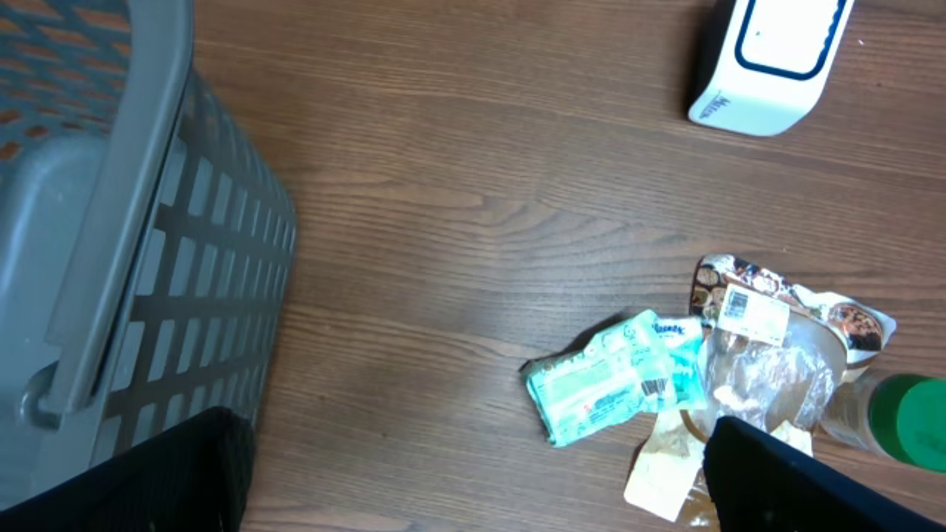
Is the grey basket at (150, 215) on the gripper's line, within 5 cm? No
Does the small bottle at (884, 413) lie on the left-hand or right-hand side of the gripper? Right
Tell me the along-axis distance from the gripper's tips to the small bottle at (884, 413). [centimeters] ~19.8 cm
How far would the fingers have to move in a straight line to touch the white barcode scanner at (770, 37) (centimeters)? ~42.3 cm
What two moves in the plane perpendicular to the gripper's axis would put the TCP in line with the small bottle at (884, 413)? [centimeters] 30.3 cm right / 17.9 cm down
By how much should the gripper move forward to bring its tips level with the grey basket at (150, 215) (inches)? ~3.1 in
